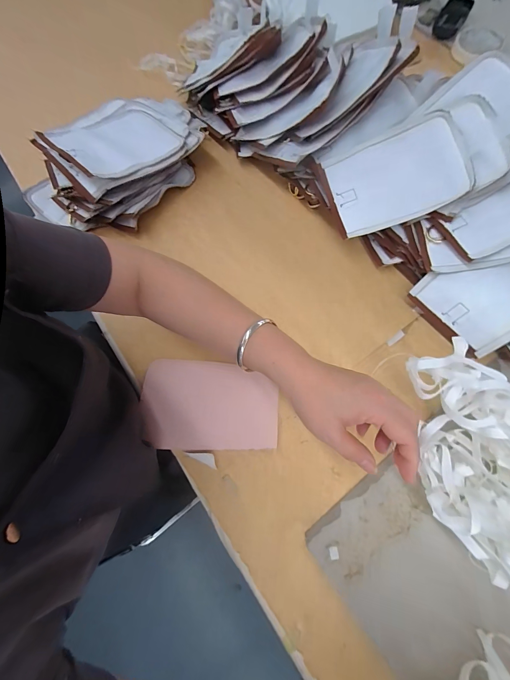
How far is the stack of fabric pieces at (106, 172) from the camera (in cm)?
48.9
